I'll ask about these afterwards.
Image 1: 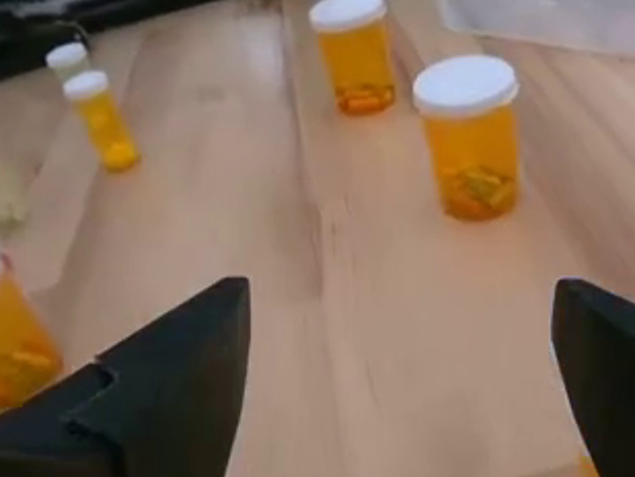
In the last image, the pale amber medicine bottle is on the right.
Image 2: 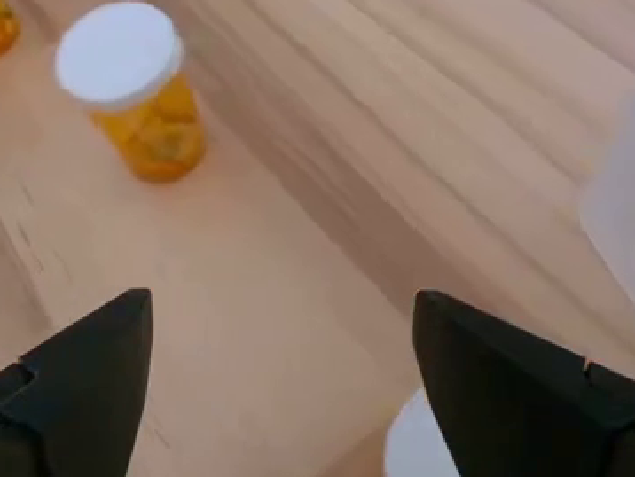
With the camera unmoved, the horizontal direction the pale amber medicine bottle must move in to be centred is right.
